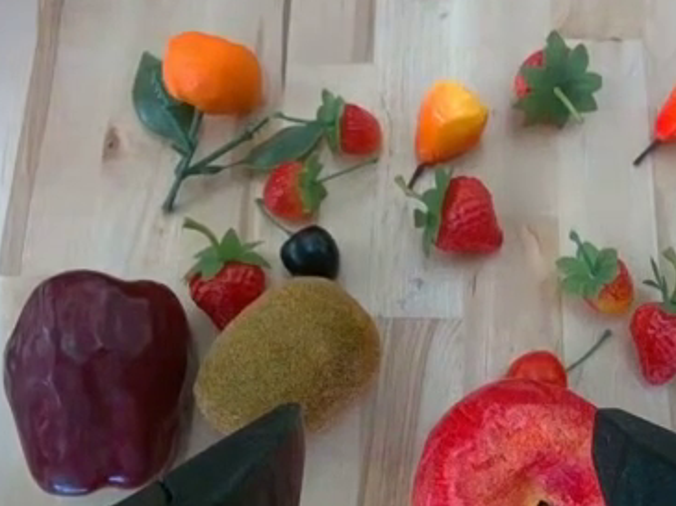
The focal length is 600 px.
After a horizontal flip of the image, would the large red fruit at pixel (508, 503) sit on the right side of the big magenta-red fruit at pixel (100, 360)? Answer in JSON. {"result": "no"}
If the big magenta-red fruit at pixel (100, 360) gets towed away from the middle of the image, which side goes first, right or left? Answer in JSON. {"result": "left"}
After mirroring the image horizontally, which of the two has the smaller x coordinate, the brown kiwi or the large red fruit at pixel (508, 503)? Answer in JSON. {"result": "the large red fruit"}
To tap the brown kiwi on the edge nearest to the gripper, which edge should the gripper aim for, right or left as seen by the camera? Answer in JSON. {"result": "right"}
